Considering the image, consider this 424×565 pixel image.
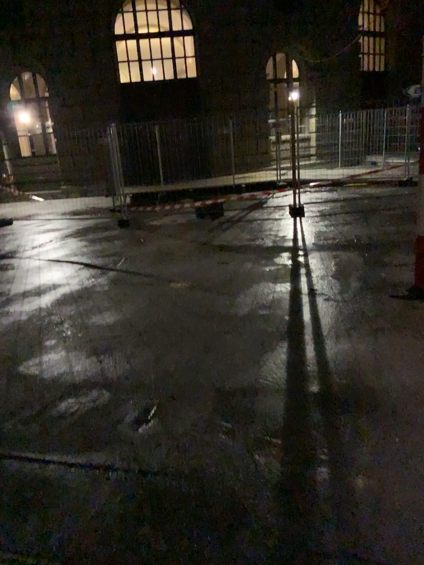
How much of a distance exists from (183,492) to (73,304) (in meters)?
2.82

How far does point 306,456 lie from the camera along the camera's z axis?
6.73 feet

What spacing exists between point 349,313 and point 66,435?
2344 mm

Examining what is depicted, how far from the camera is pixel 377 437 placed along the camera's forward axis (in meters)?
2.16

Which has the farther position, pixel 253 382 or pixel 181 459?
pixel 253 382

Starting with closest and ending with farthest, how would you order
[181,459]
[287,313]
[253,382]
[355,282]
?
[181,459]
[253,382]
[287,313]
[355,282]

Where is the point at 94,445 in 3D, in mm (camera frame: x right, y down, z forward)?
(-547, 799, 2215)

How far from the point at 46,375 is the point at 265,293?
214 cm

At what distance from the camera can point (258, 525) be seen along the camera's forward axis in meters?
1.69

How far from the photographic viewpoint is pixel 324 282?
4.57m

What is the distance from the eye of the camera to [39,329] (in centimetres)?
384

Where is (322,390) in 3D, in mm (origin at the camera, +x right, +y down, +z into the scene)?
(614, 631, 2596)

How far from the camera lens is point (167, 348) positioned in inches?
130

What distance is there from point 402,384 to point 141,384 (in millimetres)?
1484

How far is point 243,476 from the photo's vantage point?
1938mm

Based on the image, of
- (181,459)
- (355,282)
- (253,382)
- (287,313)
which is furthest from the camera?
(355,282)

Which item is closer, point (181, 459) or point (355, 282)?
point (181, 459)

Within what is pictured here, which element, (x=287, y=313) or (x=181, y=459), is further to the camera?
(x=287, y=313)

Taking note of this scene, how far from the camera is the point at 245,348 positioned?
3.24 metres

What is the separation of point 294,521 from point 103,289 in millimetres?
3428

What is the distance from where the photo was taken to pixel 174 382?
111 inches

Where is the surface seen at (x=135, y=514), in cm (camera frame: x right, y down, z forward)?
(-29, 91, 179)

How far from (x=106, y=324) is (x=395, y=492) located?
2.59m
